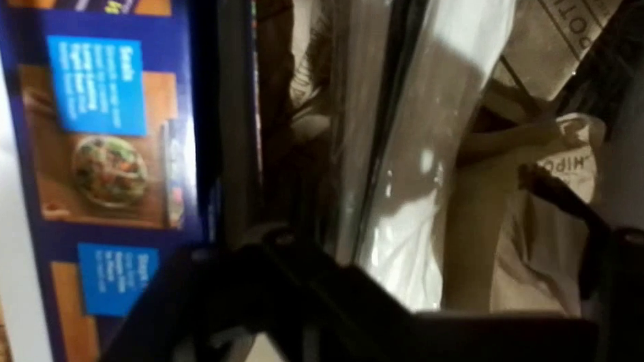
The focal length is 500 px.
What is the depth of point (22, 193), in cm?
15.6
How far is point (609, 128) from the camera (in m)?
0.200
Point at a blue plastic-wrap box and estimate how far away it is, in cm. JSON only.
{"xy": [97, 172], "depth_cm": 14.9}
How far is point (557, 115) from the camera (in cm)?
19.8
